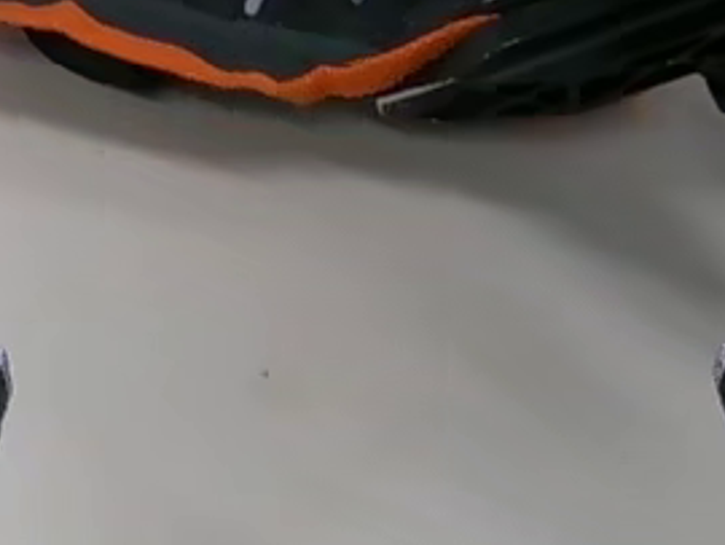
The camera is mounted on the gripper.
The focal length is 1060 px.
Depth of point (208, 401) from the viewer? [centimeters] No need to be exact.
~20 centimeters
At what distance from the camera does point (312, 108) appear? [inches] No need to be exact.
~10 inches
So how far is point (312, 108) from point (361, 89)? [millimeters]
~29 millimeters
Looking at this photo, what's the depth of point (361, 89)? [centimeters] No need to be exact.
~23 centimeters
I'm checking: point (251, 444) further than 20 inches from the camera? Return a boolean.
False
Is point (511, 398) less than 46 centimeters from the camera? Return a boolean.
True
